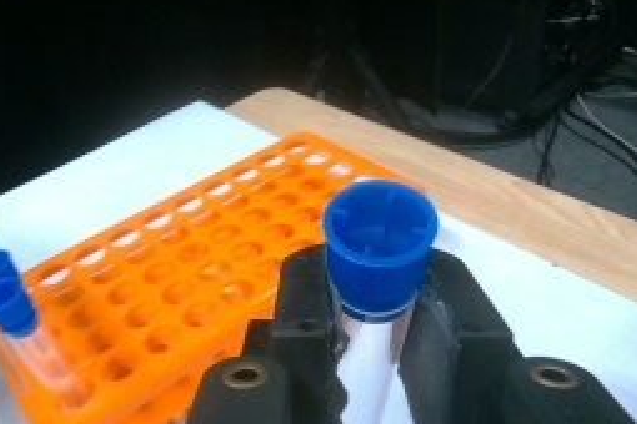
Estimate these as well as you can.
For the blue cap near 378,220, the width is 0.5 in.
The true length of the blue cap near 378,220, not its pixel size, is 0.7 in.
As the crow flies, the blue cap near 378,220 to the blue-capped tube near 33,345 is 7.4 in.
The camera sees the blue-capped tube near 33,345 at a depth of 8.4 in.
